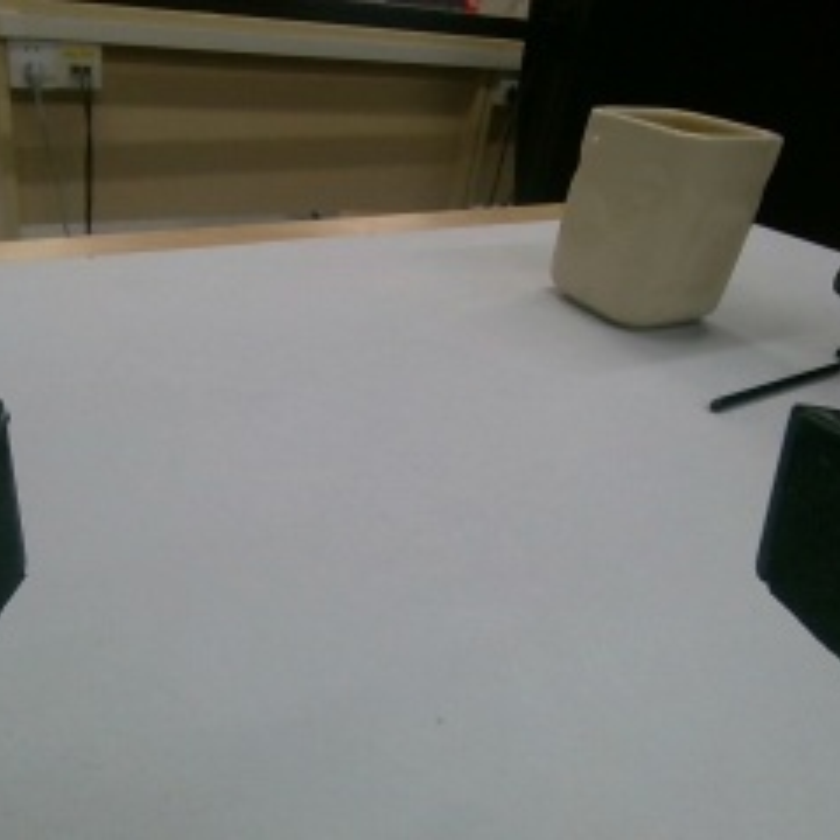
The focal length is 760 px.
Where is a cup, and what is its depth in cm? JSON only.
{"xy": [673, 166], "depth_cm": 38.5}
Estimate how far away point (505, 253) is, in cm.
53.0
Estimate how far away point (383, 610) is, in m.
0.225
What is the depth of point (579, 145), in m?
1.507
